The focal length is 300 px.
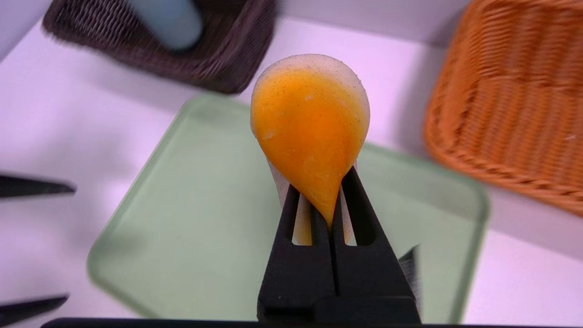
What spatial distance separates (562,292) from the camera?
0.254m

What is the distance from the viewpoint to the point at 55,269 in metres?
0.354

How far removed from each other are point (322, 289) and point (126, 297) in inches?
13.36

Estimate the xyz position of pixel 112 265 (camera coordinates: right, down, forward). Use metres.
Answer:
(-0.211, 0.116, 0.341)

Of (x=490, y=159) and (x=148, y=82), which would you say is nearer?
(x=490, y=159)

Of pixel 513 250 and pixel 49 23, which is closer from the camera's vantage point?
pixel 513 250

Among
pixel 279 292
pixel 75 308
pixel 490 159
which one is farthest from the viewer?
pixel 75 308

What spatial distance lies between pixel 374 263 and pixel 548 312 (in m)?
0.286

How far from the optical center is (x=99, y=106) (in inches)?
17.55

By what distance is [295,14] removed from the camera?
1.454ft

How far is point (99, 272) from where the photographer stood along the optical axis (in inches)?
13.37

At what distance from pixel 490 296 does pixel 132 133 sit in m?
0.461

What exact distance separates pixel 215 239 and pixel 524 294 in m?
0.301

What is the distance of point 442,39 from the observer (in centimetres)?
36.9

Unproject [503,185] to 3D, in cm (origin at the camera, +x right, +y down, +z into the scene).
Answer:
(15.9, 1.5, 22.2)

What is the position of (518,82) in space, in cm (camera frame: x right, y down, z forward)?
(25.0, -9.3, 32.6)

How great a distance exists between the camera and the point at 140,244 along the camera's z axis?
34.4cm

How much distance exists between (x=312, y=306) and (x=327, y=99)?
58mm

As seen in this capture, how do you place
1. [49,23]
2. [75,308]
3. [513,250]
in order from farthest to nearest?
[49,23], [75,308], [513,250]

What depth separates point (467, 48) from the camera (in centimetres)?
27.8

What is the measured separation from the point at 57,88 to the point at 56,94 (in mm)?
14

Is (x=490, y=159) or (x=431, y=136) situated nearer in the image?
(x=431, y=136)

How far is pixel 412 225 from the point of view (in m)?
0.298
